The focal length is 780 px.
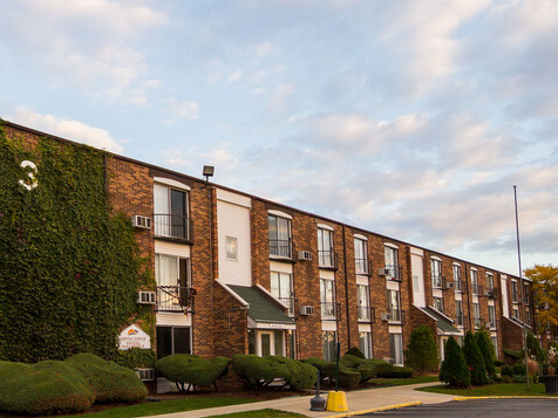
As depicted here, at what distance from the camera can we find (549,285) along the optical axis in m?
76.2

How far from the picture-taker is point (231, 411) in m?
20.2

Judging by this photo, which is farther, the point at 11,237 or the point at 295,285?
the point at 295,285

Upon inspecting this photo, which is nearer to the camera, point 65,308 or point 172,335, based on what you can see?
point 65,308

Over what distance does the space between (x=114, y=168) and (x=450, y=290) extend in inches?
1331

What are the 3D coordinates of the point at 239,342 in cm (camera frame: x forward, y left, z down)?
(2995, 151, 506)

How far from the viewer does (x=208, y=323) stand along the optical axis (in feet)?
100

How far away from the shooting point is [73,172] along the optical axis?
25.7 meters

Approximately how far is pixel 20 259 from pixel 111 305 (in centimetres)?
394

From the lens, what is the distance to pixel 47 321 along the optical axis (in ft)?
78.6

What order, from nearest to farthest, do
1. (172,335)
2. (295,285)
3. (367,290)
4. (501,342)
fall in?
(172,335) → (295,285) → (367,290) → (501,342)

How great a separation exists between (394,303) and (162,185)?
21520 millimetres

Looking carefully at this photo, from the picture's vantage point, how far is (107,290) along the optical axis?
26.1 m

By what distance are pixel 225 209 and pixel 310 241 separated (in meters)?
6.87

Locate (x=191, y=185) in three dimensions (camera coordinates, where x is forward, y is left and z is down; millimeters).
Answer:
(30812, 3469, -925)

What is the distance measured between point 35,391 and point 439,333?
32.2 meters

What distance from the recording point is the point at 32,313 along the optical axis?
2358 centimetres

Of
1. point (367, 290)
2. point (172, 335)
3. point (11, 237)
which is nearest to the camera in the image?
point (11, 237)

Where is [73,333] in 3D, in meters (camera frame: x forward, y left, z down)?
(24.73, 6.55, 3.96)

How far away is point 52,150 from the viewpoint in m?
25.2

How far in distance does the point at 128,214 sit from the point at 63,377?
892cm

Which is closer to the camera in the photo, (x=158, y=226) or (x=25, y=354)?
(x=25, y=354)

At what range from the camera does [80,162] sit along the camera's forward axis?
25965 mm
